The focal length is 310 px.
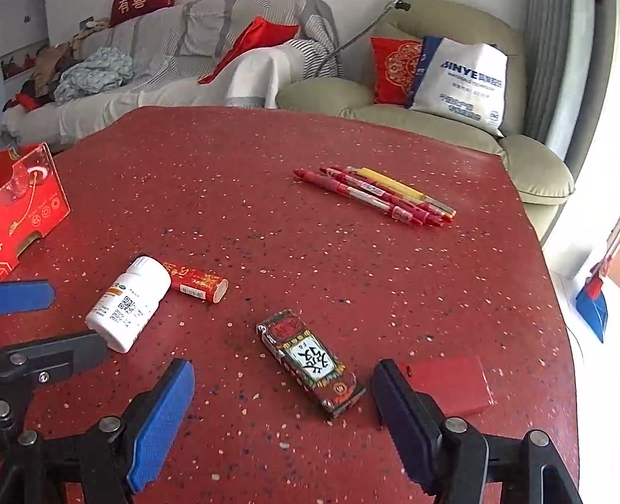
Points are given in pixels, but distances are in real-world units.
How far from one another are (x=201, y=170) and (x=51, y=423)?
11.57 inches

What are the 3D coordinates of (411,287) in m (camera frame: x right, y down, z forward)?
(0.073, 0.024, 0.212)

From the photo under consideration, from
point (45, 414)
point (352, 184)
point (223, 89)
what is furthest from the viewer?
point (223, 89)

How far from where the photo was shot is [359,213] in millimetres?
278

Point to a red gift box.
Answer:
(5, 219)

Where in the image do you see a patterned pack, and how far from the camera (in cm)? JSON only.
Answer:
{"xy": [311, 363], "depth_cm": 15.2}

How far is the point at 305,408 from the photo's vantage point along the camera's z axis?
143 mm

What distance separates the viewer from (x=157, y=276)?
17.2 centimetres

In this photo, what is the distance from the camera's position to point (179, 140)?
407 millimetres

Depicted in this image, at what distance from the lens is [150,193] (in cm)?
29.3

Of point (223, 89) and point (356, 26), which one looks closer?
point (223, 89)

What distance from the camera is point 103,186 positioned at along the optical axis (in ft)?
1.006

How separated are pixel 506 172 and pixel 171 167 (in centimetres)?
48.0

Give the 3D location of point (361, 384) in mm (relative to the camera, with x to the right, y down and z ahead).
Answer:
(27, 66, 145)

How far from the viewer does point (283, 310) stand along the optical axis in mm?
190

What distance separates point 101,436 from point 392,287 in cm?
19.3

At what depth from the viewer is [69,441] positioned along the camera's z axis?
0.051m

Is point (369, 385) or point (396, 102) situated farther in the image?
point (396, 102)

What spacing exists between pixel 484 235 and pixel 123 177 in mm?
411
